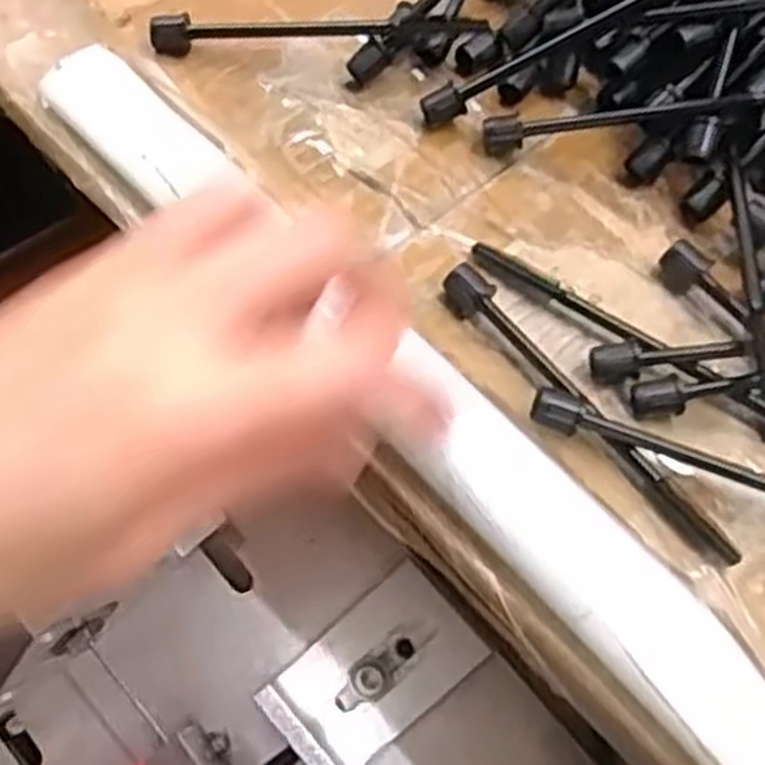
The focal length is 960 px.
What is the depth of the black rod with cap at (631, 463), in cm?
24.4
